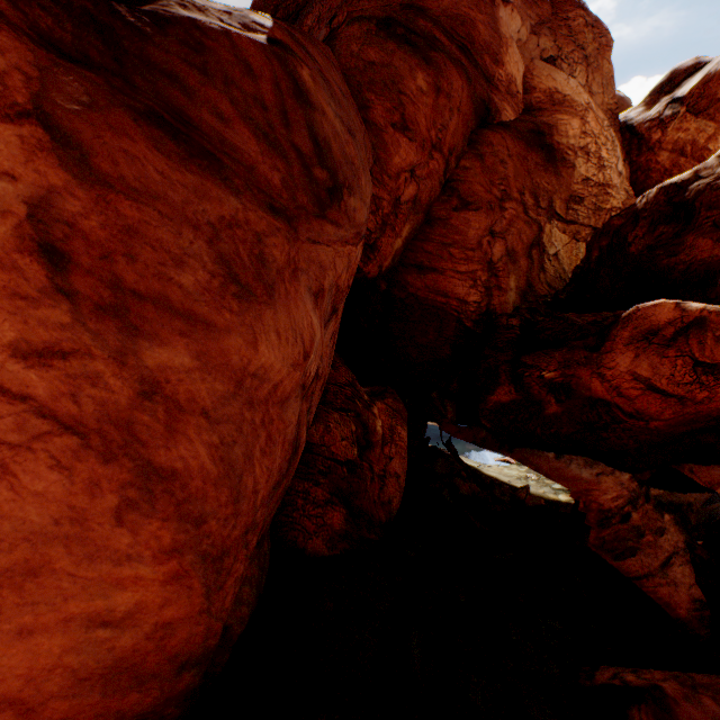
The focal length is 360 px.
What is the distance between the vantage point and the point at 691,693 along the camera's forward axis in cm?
928

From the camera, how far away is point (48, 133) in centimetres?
591

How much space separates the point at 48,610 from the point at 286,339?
237 inches

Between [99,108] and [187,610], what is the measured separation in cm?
929

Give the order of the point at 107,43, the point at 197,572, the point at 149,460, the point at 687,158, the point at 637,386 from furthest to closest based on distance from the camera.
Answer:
1. the point at 687,158
2. the point at 637,386
3. the point at 107,43
4. the point at 197,572
5. the point at 149,460

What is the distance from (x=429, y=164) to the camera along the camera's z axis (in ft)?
51.8

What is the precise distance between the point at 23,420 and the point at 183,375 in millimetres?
2317

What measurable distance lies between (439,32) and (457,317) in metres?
12.4

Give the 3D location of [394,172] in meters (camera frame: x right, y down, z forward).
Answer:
(1.44, -7.87, 15.12)

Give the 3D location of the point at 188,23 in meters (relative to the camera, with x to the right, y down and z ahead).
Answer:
(-3.88, -7.63, 8.15)

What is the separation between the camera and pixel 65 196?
5.86 metres

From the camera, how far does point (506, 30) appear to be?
17.5 m

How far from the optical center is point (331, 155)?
1028 centimetres

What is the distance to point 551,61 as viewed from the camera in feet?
70.7

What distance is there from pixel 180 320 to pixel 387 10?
17478mm

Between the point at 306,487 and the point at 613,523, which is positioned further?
the point at 613,523

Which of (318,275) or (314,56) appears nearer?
(318,275)

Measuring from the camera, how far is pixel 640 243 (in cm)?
1371

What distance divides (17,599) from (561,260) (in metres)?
22.6

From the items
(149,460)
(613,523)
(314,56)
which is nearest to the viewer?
(149,460)

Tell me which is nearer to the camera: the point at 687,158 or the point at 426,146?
the point at 426,146

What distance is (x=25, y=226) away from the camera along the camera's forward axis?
5.56m

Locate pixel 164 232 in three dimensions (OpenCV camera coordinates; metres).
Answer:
(-3.50, -2.29, 6.46)
